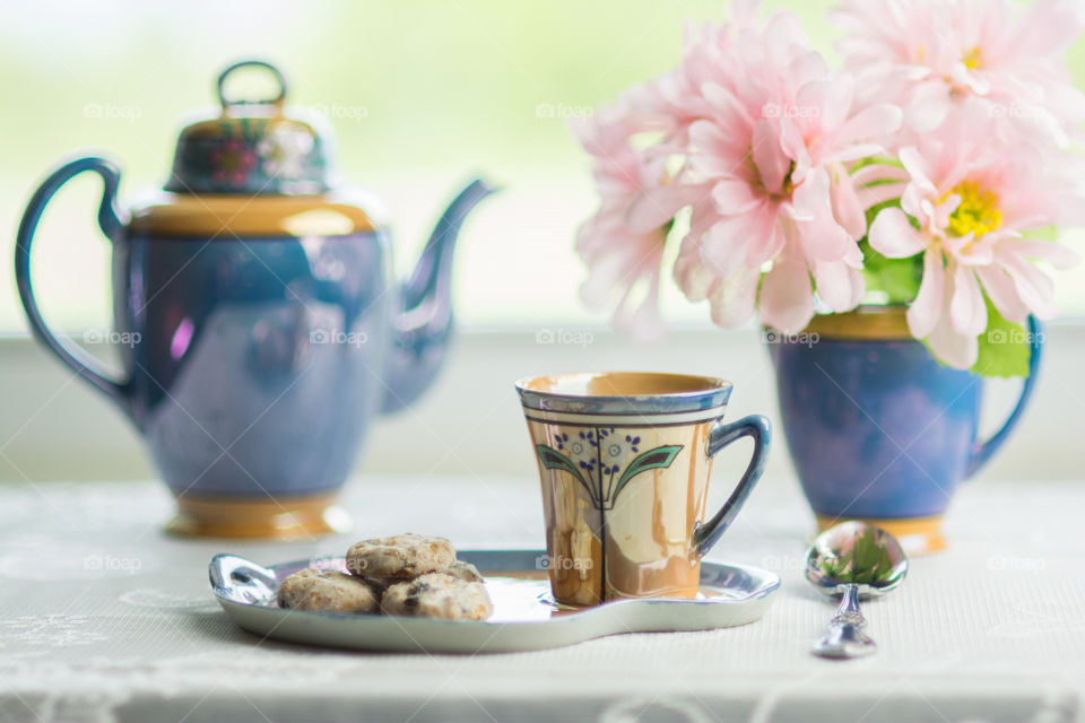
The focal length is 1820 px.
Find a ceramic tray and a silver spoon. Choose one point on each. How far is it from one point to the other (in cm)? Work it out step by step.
Ceramic tray: pixel (509, 600), depth ≈ 63.0 cm
Silver spoon: pixel (853, 580), depth ≈ 66.0 cm
Gap in the image plane ≈ 12.5 cm
Depth gap = 66.0 - 63.0 = 3.0 cm
Total distance = √(gap in the image plane² + depth gap²) = √(12.5² + 3.0²) = 12.9 cm
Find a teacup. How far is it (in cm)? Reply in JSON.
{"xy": [632, 478], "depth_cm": 61.4}
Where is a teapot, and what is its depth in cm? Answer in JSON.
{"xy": [255, 318], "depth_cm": 76.8}
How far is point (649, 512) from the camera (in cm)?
61.8
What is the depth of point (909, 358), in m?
0.73
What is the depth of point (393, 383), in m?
0.84
